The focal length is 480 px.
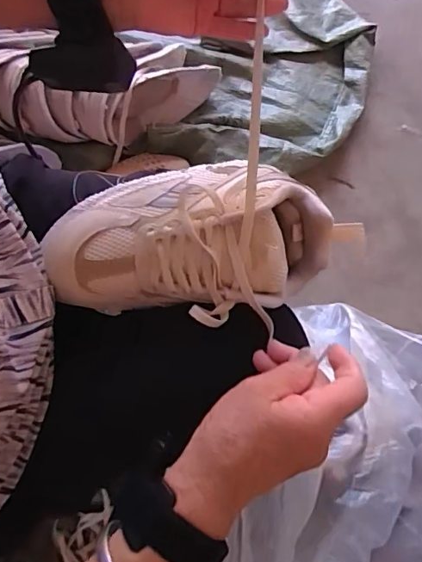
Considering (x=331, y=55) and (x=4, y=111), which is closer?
(x=4, y=111)

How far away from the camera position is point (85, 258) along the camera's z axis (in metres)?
0.391

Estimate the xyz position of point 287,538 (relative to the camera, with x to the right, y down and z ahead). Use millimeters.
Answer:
(83, 276, 577)

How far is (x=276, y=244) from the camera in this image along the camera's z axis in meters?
0.380

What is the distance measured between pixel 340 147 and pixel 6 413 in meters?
0.704

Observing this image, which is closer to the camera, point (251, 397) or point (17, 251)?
point (251, 397)

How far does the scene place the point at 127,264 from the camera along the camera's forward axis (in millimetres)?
397

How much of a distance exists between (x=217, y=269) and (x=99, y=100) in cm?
41.2

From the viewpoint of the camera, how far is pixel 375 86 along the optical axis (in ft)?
2.918

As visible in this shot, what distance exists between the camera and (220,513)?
11.99 inches

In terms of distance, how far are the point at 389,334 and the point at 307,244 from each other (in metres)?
0.413

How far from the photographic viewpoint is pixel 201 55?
2.775 ft

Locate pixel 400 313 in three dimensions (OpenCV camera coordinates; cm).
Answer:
(32.6, 5.0, 85.4)

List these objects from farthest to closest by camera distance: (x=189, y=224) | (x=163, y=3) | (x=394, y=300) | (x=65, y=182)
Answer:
(x=394, y=300) → (x=65, y=182) → (x=189, y=224) → (x=163, y=3)

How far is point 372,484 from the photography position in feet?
2.249

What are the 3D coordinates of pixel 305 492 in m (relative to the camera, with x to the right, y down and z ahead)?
(0.111, 0.244, 0.614)

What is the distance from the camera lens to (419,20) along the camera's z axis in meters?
0.930

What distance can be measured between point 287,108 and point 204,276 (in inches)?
22.41

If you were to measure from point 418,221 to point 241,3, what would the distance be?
0.639 m

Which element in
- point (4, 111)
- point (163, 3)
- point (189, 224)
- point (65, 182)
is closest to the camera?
point (163, 3)

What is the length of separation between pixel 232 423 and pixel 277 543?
0.331 metres

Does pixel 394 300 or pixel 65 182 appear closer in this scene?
pixel 65 182

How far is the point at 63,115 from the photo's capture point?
2.345ft
